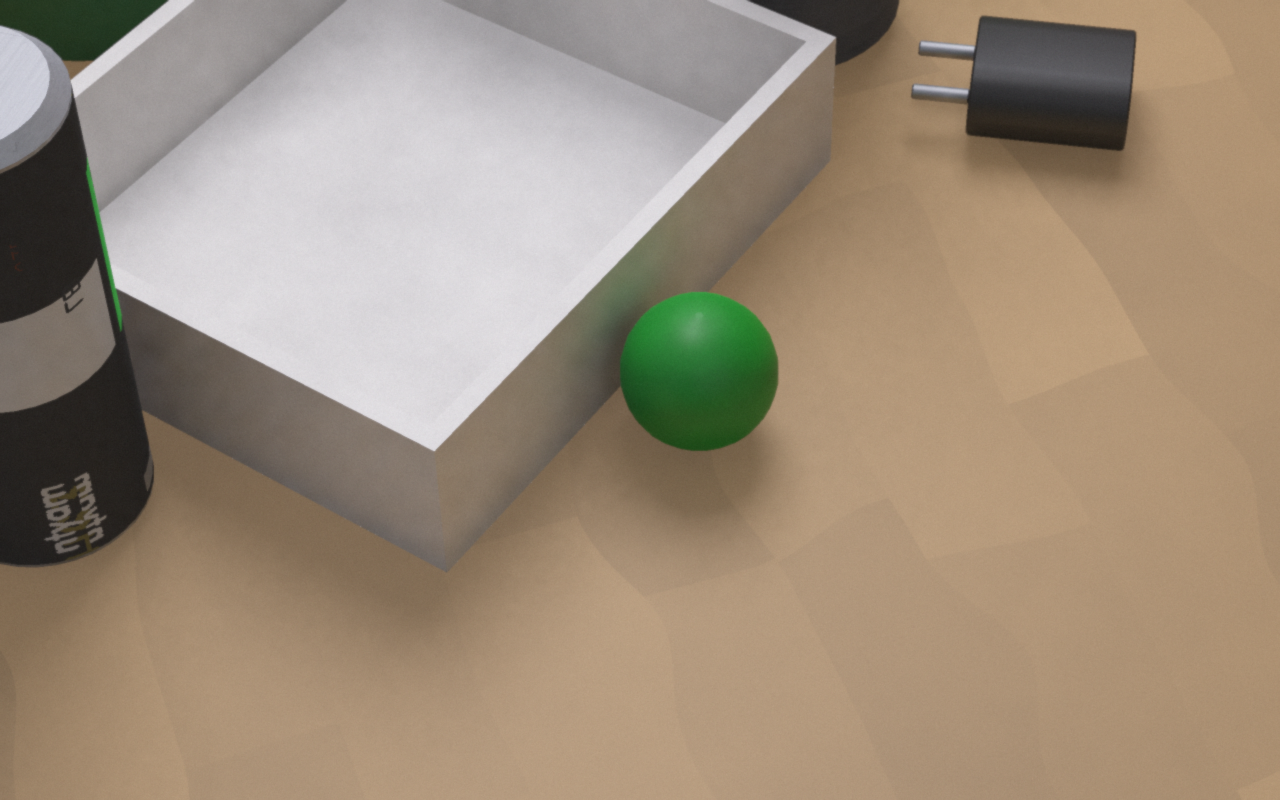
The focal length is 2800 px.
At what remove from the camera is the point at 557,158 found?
0.779 meters

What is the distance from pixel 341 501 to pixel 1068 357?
19.2 cm

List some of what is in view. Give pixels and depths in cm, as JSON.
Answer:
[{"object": "charger", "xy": [1042, 82], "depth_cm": 76.8}]

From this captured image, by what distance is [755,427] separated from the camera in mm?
699

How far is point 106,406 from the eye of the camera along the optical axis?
657mm

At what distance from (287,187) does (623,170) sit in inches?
3.66

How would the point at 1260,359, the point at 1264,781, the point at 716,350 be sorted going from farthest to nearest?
the point at 1260,359, the point at 716,350, the point at 1264,781

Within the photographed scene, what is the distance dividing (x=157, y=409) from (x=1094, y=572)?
0.240 m

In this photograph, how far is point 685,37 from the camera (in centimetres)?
77.5

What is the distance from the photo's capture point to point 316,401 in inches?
26.23

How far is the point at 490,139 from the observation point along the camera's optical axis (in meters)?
0.785

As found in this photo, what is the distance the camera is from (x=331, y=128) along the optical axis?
789mm

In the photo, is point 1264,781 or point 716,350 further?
point 716,350

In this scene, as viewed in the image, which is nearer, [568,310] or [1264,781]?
[1264,781]

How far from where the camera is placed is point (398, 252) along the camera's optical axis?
2.475 feet

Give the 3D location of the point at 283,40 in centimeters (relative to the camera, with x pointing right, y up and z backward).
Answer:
(-10.3, 10.4, -80.9)

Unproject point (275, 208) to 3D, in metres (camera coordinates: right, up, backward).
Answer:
(-0.100, 0.053, -0.767)

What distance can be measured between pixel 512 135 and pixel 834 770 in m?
0.230
